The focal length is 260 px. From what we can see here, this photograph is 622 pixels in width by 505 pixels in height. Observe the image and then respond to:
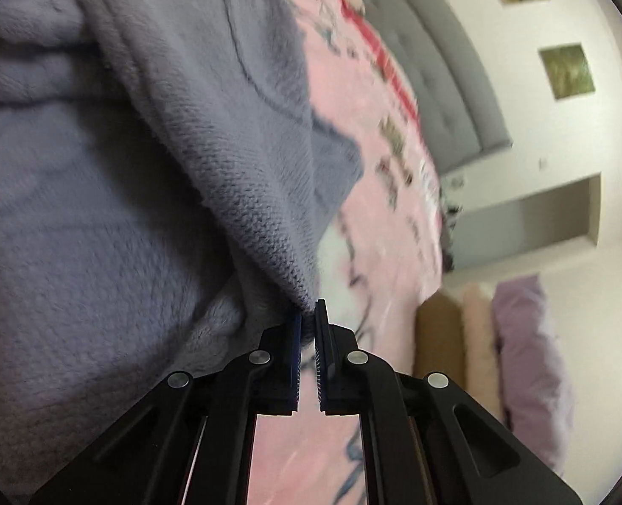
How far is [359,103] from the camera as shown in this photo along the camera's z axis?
0.446 m

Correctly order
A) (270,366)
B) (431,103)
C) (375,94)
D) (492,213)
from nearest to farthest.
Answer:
(270,366) < (375,94) < (431,103) < (492,213)

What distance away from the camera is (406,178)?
1.951 feet

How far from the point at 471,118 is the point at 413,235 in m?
1.392

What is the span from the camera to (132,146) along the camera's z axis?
0.091 meters

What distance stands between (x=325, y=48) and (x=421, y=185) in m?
0.534

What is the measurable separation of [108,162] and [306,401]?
19.1 centimetres

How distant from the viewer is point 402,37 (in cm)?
107.0

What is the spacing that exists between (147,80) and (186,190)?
5.7 cm

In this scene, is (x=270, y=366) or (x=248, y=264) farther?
(x=248, y=264)

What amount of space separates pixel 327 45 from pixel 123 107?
1.635 ft

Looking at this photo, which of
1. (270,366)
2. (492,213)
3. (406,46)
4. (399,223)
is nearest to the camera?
(270,366)

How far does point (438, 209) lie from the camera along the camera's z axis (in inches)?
41.54

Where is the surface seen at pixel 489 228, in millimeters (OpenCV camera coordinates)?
(2167, -273, 2614)

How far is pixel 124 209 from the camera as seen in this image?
0.091 meters

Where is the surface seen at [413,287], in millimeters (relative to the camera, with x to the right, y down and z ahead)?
(185, 63, 444)

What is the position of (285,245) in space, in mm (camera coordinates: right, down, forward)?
(-9, -3, 98)

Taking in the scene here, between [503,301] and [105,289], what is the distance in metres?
0.434

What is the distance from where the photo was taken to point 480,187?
1700 millimetres

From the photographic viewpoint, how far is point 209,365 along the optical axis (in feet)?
0.335

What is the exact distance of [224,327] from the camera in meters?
0.106

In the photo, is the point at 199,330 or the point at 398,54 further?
the point at 398,54
